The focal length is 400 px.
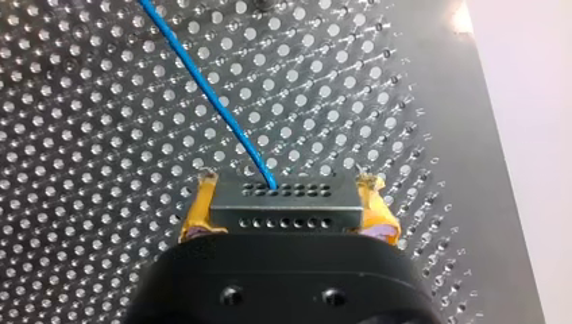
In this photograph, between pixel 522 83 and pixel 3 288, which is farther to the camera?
pixel 3 288

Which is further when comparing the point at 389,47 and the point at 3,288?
the point at 3,288

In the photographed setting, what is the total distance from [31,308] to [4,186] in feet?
0.42

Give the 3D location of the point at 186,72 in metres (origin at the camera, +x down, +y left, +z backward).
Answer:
(-0.083, 0.083, -0.333)

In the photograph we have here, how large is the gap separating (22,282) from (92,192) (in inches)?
5.06

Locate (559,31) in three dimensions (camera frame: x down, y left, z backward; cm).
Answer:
(-11.0, -21.2, -31.6)

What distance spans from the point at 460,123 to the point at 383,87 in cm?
6.9

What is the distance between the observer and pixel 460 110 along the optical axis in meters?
0.33

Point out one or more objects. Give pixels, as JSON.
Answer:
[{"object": "grey connector", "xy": [283, 207]}, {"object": "blue cable", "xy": [203, 87]}]

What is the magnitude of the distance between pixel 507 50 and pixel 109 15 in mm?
317

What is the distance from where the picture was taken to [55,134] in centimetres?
35.4

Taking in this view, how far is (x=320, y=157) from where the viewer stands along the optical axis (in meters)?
0.35

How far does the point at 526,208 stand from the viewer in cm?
35.0

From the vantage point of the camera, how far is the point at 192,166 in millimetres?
349

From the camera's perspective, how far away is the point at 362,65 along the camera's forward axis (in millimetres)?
331

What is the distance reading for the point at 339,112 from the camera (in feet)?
1.12

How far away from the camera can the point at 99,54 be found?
334 mm
